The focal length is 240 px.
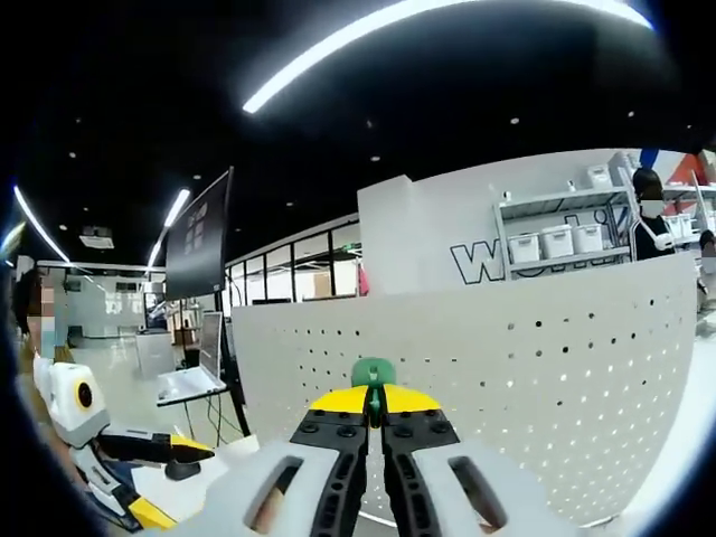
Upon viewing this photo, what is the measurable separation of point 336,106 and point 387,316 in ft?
7.347

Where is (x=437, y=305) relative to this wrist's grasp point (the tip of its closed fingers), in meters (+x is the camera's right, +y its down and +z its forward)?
(0.049, -0.027, 0.078)

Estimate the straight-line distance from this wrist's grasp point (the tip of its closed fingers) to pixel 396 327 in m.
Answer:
0.100

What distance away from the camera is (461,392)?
189 mm

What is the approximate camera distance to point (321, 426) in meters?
0.065

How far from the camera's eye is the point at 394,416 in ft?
0.245

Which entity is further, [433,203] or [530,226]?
[433,203]

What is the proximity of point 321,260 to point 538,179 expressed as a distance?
371.2 centimetres

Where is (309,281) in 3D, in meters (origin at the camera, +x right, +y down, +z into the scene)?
(-1.183, 0.121, 4.411)

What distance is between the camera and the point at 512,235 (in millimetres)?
2222

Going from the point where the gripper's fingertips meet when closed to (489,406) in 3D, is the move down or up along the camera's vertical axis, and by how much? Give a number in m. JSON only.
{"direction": "down", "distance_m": 0.066}

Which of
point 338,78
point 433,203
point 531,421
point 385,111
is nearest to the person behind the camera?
point 531,421

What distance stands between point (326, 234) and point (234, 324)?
3.975 meters

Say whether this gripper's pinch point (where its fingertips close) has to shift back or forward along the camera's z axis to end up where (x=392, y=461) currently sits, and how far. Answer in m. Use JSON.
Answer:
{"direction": "back", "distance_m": 0.075}

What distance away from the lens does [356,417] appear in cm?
7.3

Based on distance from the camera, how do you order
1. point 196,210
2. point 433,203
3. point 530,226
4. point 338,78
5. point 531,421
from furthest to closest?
point 433,203, point 530,226, point 338,78, point 196,210, point 531,421

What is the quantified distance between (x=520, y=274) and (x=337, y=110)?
247.8cm

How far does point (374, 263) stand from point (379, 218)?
576 millimetres

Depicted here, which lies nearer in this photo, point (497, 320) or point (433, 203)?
point (497, 320)

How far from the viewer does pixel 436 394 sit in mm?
201

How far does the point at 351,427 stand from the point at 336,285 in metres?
4.104

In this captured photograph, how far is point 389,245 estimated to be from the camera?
285.5 cm

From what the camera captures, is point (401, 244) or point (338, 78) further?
point (401, 244)

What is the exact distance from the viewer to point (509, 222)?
7.295 ft

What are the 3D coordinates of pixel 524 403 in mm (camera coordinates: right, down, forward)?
(137, 115, 156)

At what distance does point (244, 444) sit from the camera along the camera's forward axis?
43.6 centimetres

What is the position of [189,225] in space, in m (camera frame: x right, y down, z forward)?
(-0.658, -0.180, 0.657)
